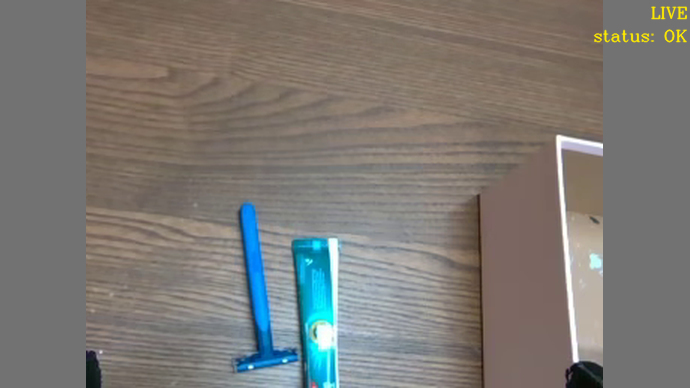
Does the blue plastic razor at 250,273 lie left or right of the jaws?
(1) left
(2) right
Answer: 1
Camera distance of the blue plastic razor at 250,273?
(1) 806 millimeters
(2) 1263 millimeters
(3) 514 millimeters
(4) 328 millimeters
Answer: 4
